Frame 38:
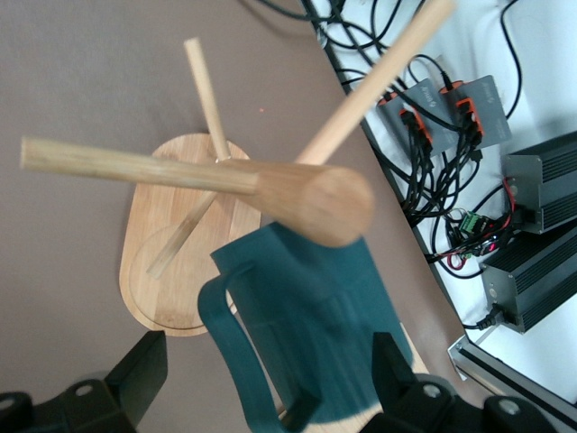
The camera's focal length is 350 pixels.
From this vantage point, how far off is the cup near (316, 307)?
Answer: around 15.4 cm
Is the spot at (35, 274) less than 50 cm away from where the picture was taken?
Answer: yep
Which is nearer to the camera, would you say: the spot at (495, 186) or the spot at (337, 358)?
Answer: the spot at (337, 358)
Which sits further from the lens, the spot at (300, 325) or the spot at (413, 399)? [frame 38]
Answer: the spot at (300, 325)
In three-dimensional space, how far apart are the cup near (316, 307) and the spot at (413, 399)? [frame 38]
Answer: around 6.0 cm
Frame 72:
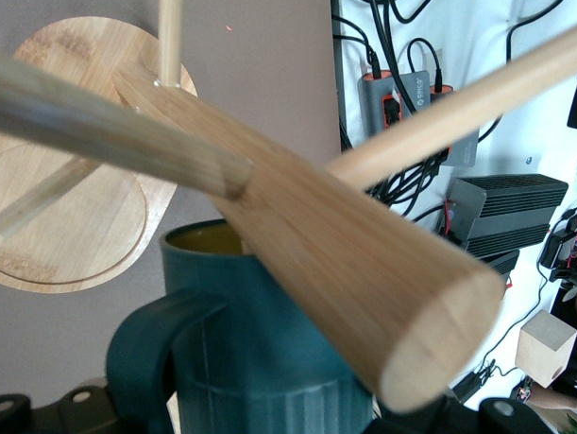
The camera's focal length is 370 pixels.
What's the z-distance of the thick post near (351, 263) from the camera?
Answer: around 5.7 cm
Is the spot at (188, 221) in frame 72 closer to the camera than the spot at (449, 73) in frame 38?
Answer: yep
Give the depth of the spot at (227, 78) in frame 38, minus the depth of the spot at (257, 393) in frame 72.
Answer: 26.1 cm
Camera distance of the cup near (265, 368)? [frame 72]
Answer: around 9.8 cm
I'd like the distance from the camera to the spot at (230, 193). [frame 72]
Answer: around 8.1 cm
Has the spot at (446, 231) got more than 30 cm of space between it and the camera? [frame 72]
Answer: yep
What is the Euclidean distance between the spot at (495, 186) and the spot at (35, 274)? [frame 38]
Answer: around 60.5 cm
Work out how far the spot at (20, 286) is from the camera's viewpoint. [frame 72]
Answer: around 28.8 cm
